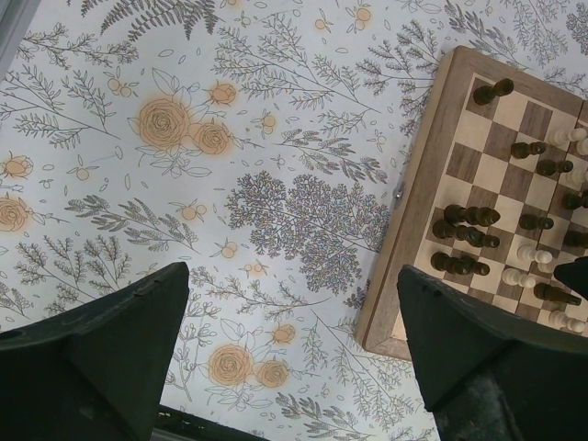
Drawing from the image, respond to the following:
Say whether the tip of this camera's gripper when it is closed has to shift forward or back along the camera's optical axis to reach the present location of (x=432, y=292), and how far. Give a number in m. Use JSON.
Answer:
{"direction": "back", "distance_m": 0.038}

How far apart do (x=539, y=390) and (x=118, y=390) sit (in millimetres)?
93

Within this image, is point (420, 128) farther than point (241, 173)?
Yes

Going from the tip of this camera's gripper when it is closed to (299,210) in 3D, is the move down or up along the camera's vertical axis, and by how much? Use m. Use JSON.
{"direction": "up", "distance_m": 0.031}

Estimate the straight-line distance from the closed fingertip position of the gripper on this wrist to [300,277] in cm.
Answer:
18.5

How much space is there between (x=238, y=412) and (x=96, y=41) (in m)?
0.342

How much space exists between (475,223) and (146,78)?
296 mm

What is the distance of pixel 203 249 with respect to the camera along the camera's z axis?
1.025 ft

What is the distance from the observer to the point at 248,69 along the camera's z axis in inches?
12.11

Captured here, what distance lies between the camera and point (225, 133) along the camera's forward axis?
308 mm

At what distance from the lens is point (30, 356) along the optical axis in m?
0.061

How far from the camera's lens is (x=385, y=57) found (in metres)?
0.330

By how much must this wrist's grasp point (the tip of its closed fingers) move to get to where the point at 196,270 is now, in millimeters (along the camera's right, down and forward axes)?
(-85, 21, 163)

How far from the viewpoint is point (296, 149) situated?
0.321 meters

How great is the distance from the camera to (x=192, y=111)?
0.302 metres

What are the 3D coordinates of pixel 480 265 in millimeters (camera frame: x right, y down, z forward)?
(164, 36, 315)

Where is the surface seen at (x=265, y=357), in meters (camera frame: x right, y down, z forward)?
(-0.027, 0.124, 0.331)

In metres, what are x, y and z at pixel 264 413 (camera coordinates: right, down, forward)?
(-0.029, 0.179, 0.335)

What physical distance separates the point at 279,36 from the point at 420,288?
0.271 metres

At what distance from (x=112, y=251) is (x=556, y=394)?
1.016ft

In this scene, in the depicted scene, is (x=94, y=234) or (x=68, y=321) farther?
(x=94, y=234)

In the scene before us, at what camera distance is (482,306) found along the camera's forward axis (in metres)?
0.097

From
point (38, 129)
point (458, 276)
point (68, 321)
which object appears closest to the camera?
point (68, 321)

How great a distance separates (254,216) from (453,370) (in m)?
0.241

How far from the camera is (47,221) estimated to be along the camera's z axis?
28.7 centimetres

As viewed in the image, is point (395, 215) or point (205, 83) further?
point (395, 215)

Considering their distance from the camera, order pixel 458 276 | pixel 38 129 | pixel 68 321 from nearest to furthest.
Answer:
pixel 68 321 < pixel 38 129 < pixel 458 276
